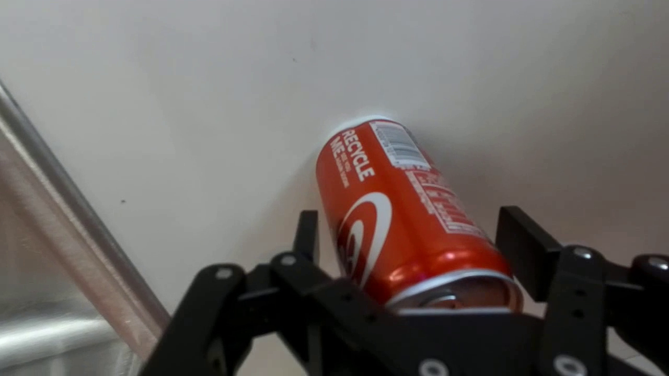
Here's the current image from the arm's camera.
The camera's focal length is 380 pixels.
Query: Who is nearer to the camera, the point at [348, 307] or the can at [397, 209]?
A) the can at [397, 209]
B) the point at [348, 307]
Result: B)
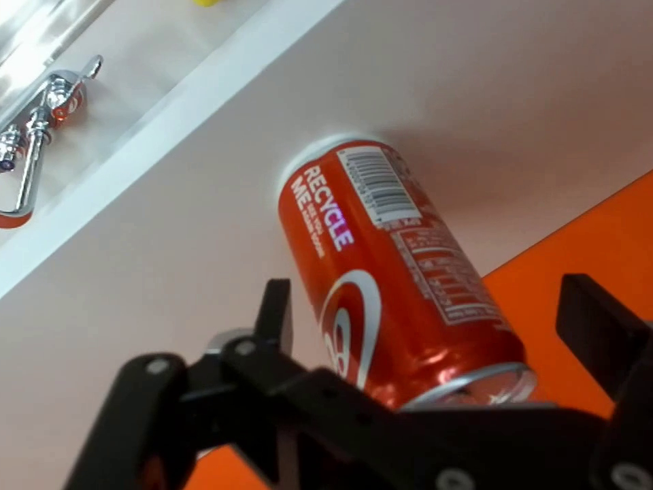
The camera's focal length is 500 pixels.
Query: Who is nearer to the camera, the can at [395, 272] or the point at [543, 235]?
A) the can at [395, 272]
B) the point at [543, 235]
Result: A)
